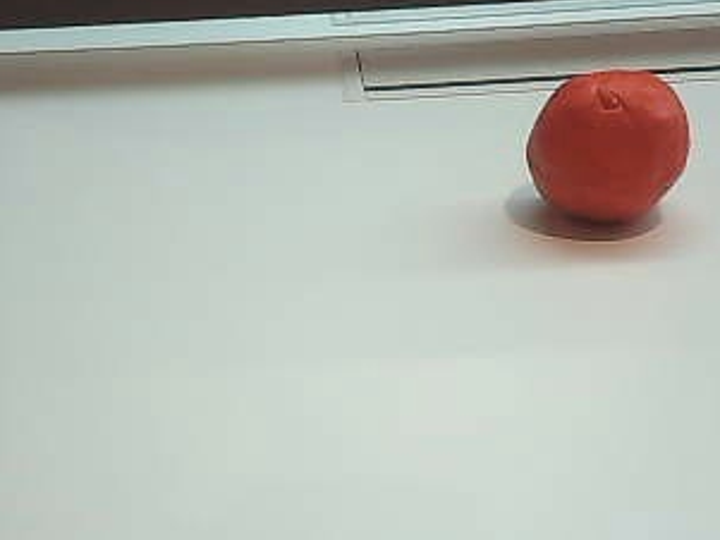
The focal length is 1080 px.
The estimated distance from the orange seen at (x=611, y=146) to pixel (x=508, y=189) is 8.5 centimetres.
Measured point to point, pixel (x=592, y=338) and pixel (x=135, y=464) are 19.0 centimetres apart.
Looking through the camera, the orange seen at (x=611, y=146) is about 50.2 centimetres away.
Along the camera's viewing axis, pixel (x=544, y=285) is 48.4 centimetres out.
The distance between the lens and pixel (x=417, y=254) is 51.5 centimetres.
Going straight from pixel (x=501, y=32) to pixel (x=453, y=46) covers 5.0 centimetres.
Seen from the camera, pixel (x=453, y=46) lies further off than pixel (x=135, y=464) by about 43.8 centimetres.
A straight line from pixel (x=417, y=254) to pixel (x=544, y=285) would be 6.4 centimetres long.
